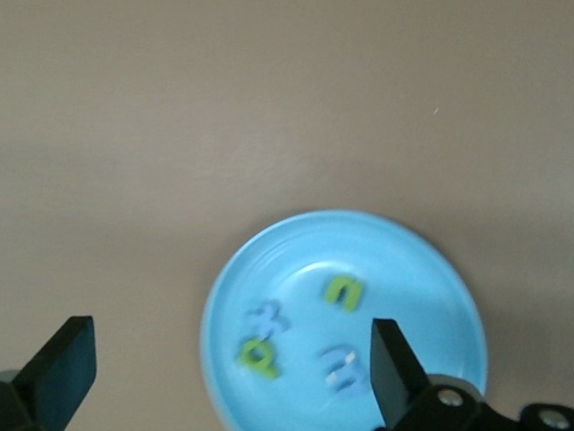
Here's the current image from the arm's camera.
The gripper must shift which way to line up with the blue plate located at (x=294, y=303), left or right?

right

What's the along-axis gap between the gripper tips and the blue plate located at (x=294, y=303)? [m] Leave out the unit.

0.192

